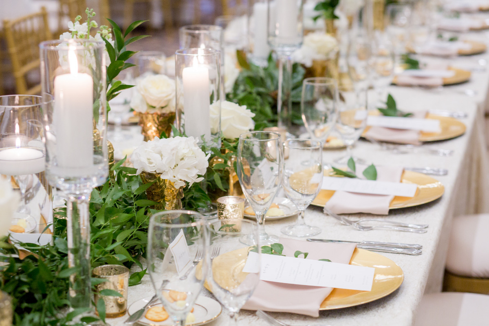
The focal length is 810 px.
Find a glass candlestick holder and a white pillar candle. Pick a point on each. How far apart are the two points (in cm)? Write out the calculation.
Glass candlestick holder: at (75, 141), depth ≈ 117.6 cm
White pillar candle: at (74, 118), depth ≈ 117.1 cm
Offset across the image ≈ 3.4 cm
Depth offset = 117.6 - 117.1 = 0.5 cm
Total distance = √(offset across the image² + depth offset²) = √(3.4² + 0.5²) = 3.4 cm
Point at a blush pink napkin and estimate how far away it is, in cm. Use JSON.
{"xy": [294, 291], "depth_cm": 133.9}
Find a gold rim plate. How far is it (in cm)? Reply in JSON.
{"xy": [398, 201], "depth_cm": 176.2}
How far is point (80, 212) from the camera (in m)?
1.209
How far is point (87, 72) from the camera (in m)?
1.182
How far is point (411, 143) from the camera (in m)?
2.245
